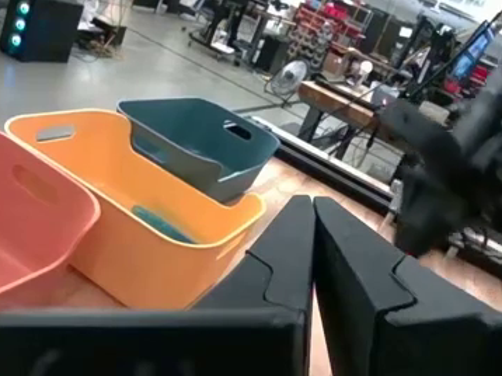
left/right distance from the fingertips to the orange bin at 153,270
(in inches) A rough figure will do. 4 inches left
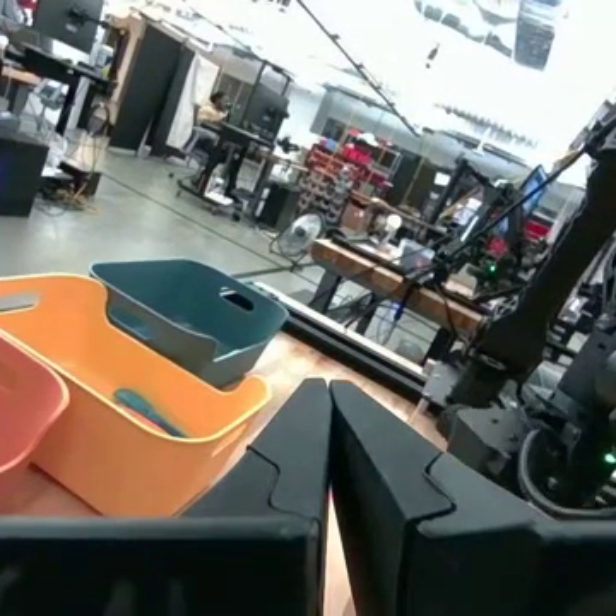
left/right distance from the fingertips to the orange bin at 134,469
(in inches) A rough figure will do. 4 inches left
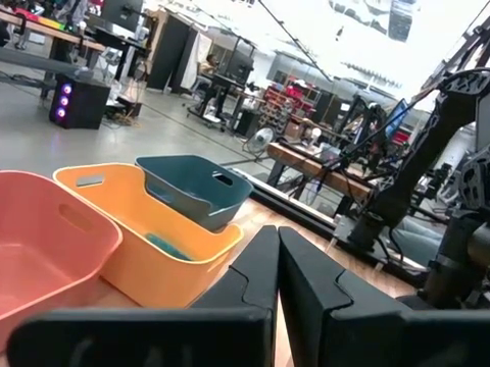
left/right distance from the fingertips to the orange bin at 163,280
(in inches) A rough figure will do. 4 inches left
